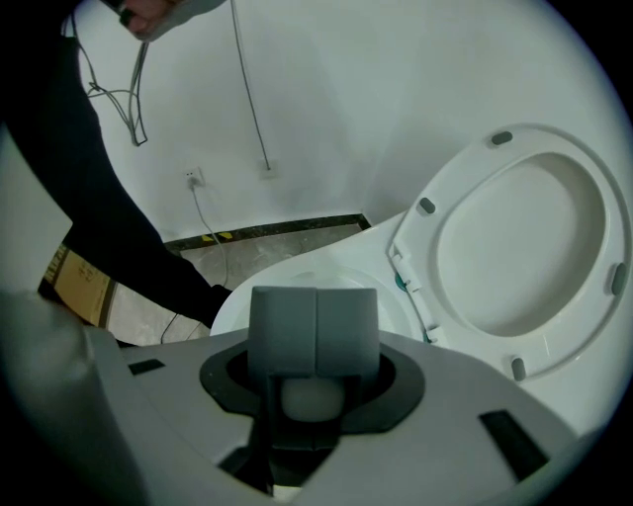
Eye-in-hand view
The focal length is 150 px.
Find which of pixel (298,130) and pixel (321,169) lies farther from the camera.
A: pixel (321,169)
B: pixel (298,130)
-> A: pixel (321,169)
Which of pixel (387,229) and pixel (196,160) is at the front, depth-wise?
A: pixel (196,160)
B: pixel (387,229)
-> B: pixel (387,229)
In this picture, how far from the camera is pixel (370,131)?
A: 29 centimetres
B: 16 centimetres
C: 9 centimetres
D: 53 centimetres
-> D: 53 centimetres
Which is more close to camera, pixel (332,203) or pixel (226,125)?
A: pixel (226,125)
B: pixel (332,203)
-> A: pixel (226,125)
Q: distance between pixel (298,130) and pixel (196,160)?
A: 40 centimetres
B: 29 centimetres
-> A: 40 centimetres
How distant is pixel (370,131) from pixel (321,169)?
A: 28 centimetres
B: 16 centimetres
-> A: 28 centimetres
